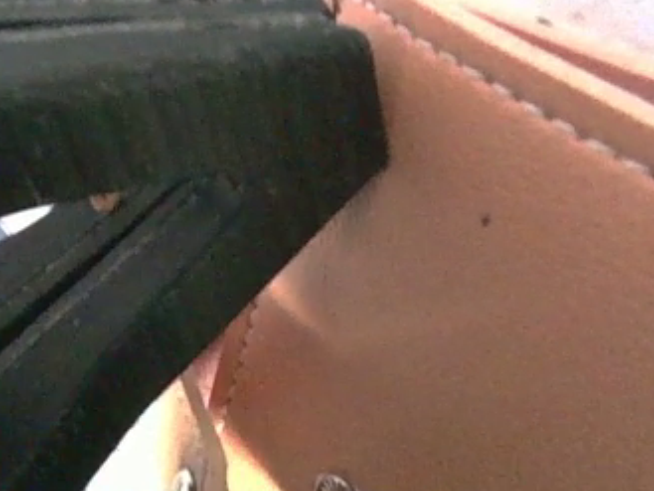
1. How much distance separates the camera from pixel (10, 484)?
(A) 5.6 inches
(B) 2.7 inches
B
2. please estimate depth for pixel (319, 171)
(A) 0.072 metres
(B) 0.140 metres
A
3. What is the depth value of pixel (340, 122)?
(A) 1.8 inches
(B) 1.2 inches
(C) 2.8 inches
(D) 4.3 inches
C
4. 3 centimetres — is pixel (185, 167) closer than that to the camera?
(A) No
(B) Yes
A
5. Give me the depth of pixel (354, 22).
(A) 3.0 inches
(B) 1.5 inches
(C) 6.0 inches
A
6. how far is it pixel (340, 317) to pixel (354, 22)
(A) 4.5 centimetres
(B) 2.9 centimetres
B
